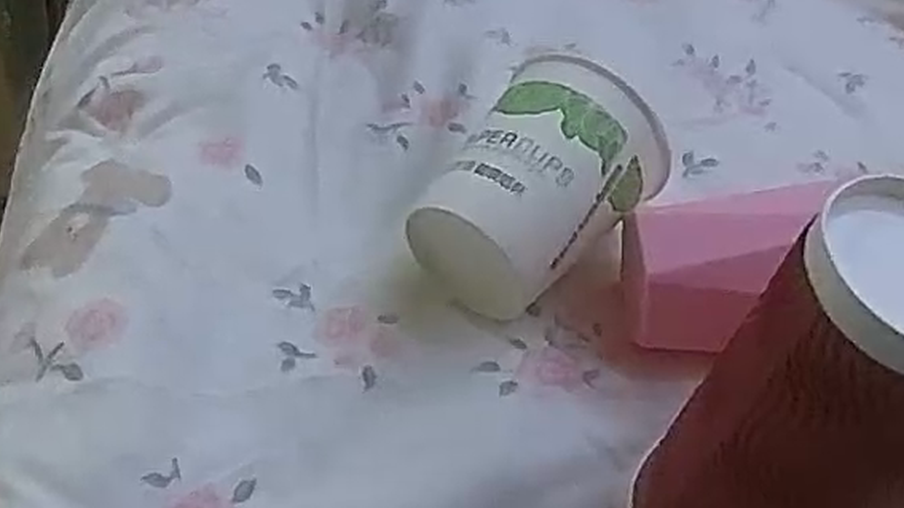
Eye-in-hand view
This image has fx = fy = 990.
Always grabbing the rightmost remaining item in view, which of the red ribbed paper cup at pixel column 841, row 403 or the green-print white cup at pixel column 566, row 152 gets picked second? The green-print white cup
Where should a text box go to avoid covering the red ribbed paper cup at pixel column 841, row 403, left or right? Left
